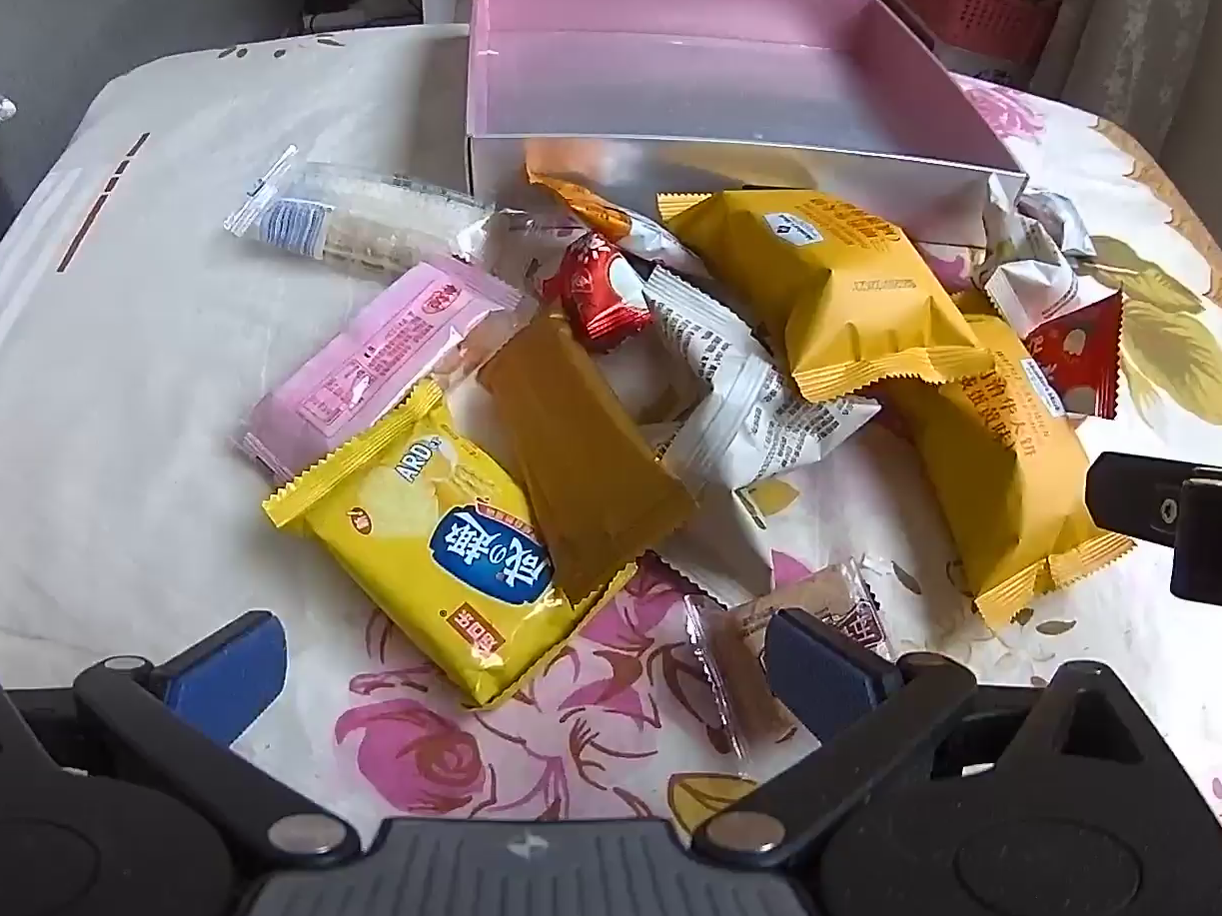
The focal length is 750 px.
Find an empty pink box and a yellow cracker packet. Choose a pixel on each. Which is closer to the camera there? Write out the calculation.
Empty pink box: at (729, 63), depth ≈ 38.5 cm
Yellow cracker packet: at (430, 543), depth ≈ 20.0 cm
Comparison: 20.0 < 38.5
Closer to the camera: yellow cracker packet
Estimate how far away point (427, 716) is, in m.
0.193
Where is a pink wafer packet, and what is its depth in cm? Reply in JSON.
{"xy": [379, 352], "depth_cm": 23.5}
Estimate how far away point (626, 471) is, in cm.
19.3
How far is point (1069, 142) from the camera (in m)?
0.379
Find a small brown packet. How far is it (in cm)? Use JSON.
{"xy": [740, 650], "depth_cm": 20.2}
